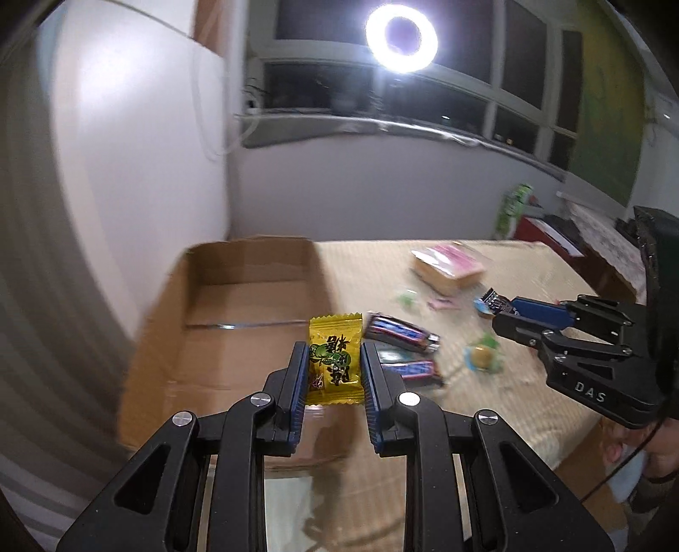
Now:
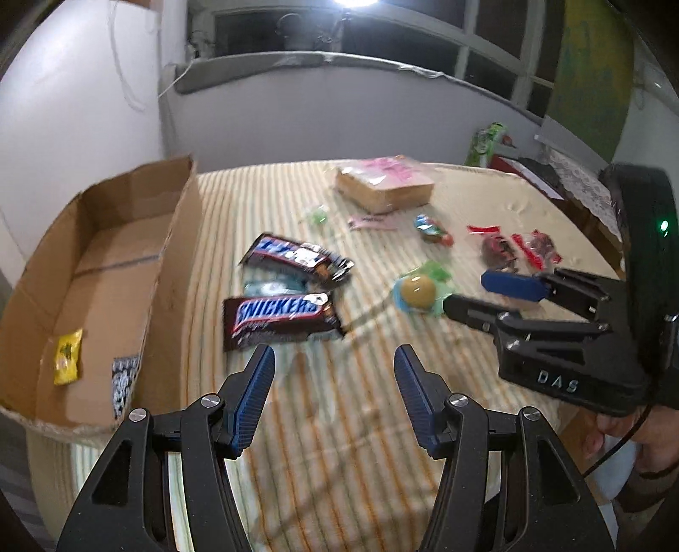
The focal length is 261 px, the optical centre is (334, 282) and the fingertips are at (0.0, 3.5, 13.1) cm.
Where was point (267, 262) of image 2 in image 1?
[384, 336]
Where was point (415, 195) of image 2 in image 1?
[472, 279]
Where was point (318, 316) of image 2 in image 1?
[429, 375]
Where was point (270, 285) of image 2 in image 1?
[388, 353]
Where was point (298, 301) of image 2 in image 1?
[416, 366]
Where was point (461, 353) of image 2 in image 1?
[507, 396]
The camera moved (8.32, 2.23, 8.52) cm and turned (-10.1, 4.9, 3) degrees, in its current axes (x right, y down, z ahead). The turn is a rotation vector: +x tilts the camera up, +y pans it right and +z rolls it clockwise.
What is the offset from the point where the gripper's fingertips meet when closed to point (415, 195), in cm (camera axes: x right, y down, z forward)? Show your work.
Same point in image 1: (472, 279)
Lens distortion: too large to triangulate
Depth by eye: about 28.0 cm
Right of the camera: about 9.4 cm
Down from the camera: about -10.0 cm
From the fingertips = (right, down, depth) - fingertips = (9.4, -10.0, 28.0) - (0.0, 3.5, 13.1) = (9.4, -13.5, 14.9) cm
Between the fingers? no
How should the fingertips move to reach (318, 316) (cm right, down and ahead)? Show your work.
Same point in image 1: (429, 375)
Lens distortion: too large to triangulate
Depth by eye: about 15.5 cm
Right of the camera = (x - centre x) * depth / focal length = (318 - 334) * 15.5 / 261 = -1.0 cm
Down from the camera = (y - centre y) * depth / focal length = (316 - 282) * 15.5 / 261 = 2.0 cm
From the fingertips = (right, down, depth) - fingertips = (-1.0, 2.0, 15.5) - (0.0, 3.5, 13.1) = (-1.0, -1.5, 2.4) cm
Between the fingers? no
